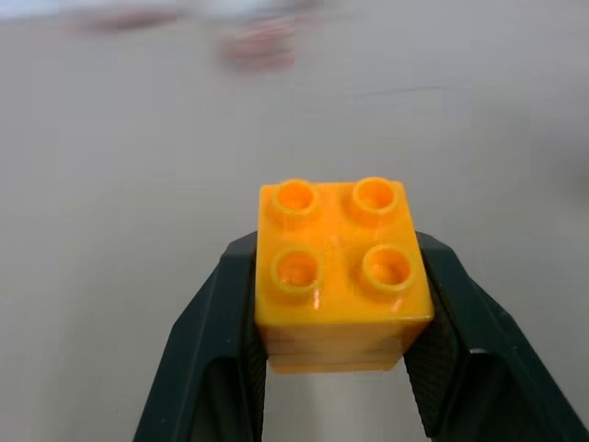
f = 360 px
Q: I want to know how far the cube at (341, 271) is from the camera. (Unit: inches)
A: 2.7 inches
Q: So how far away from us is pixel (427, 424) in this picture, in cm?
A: 6.9 centimeters
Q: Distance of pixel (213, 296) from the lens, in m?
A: 0.066 meters
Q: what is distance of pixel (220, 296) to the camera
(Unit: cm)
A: 6.6 centimeters
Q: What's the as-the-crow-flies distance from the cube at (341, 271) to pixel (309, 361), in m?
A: 0.025 meters
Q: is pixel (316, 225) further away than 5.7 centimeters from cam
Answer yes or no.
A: Yes
